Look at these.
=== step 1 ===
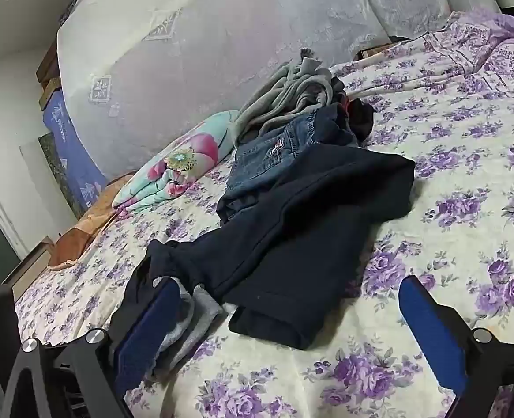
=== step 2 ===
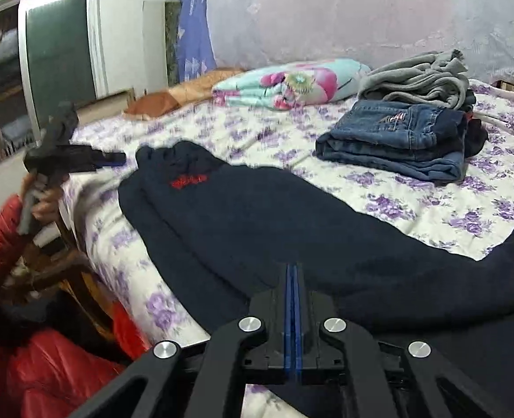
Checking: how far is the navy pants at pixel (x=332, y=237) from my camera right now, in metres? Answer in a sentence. The distance from the camera to the navy pants at pixel (x=332, y=237) is 0.21 meters.
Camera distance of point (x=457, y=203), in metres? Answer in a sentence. Point (x=457, y=203) sits 0.26 meters from the camera.
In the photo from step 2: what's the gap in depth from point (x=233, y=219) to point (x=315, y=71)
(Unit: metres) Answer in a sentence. Relative to point (x=233, y=219), point (x=315, y=71) is further back by 0.48 meters.
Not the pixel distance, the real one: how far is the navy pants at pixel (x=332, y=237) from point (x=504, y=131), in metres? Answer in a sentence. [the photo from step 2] The navy pants at pixel (x=332, y=237) and point (x=504, y=131) sit about 0.61 meters from each other.
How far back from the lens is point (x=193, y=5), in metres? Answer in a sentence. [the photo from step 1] Relative to the camera, point (x=193, y=5) sits at a depth of 0.80 meters.
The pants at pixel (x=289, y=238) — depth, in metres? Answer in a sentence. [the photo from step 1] From the look of it, the pants at pixel (x=289, y=238) are 0.25 meters from the camera.
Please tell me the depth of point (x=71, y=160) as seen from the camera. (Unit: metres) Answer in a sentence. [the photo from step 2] Relative to the camera, point (x=71, y=160) sits at a depth of 0.33 meters.
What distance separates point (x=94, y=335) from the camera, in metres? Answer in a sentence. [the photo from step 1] Looking through the camera, point (x=94, y=335) is about 0.07 meters away.
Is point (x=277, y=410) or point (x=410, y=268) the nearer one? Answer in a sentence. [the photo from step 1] From the camera's viewpoint, the closer of point (x=277, y=410) and point (x=410, y=268) is point (x=277, y=410).
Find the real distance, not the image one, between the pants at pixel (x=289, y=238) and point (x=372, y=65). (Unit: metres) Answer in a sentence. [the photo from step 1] Point (x=372, y=65) lies at a distance from the pants at pixel (x=289, y=238) of about 0.67 meters.
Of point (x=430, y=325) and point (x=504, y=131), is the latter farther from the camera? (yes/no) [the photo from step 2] Yes.
